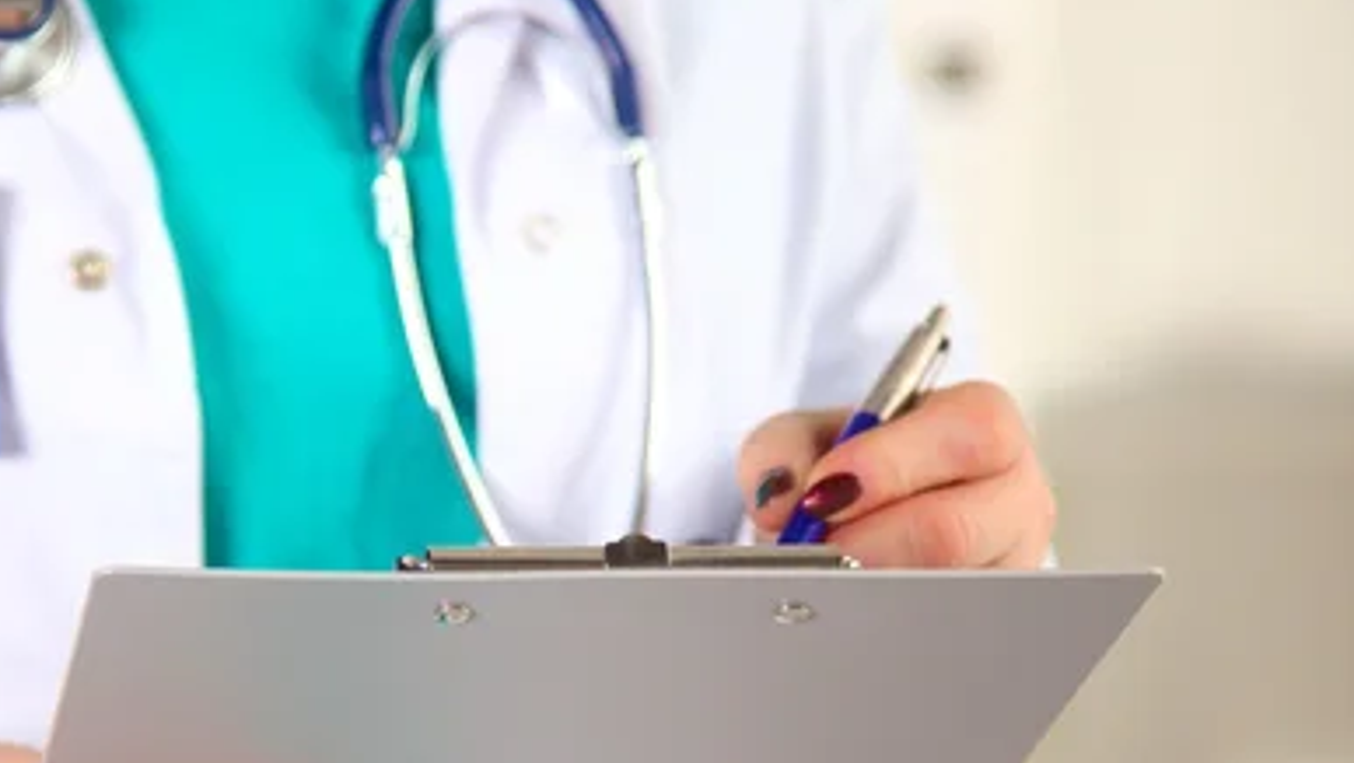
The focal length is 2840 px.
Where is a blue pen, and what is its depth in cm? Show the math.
Location: (883, 407)
Opposite edges: (788, 544), (946, 313)
Size in the image = √((946 − 788)² + (544 − 313)²) = 280 px
Physical size ≈ 6.9 cm
Distance = focal length × physical size ÷ size in the image = 2840 × 6.9 ÷ 280 = 70.0 cm
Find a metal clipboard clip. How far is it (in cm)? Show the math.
Location: (631, 558)
Opposite edges: (400, 561), (851, 558)
Size in the image = √((851 − 400)² + (561 − 558)²) = 451 px
Physical size ≈ 9.5 cm
Distance = focal length × physical size ÷ size in the image = 2840 × 9.5 ÷ 451 = 59.8 cm
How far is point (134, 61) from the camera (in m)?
0.767
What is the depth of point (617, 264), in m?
0.786
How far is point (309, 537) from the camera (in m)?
0.768
